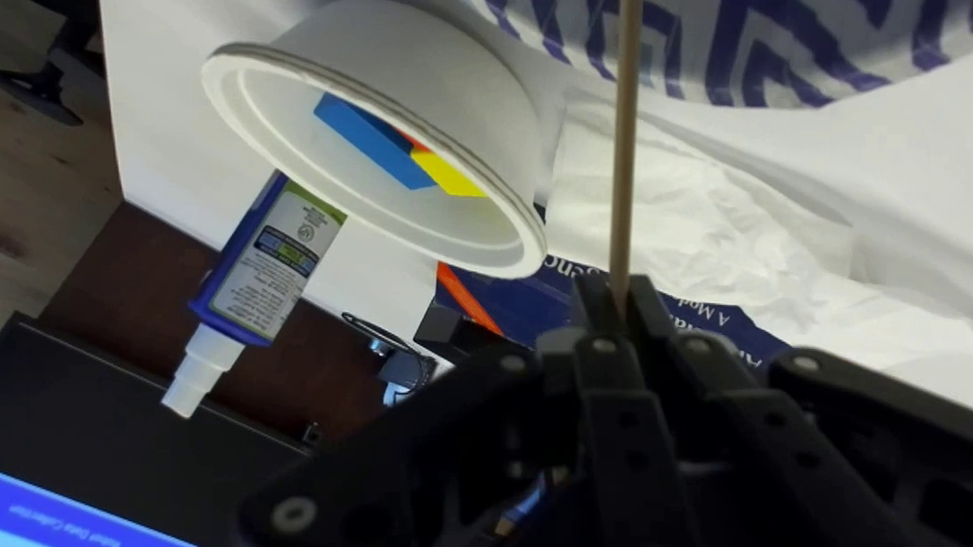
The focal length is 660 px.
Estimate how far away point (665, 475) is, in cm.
8.5
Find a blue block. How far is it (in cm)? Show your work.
Position in the image: (375, 149)
Opposite edges: (323, 97), (434, 185)
Size in pixels = sqrt((434 - 323)^2 + (185 - 97)^2) = 142 px
Actual size ≈ 6.3 cm
Distance = focal length * actual size / size in pixels = 660 * 6.3 / 142 = 29.3 cm
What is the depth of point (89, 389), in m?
1.272
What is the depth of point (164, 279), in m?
1.397
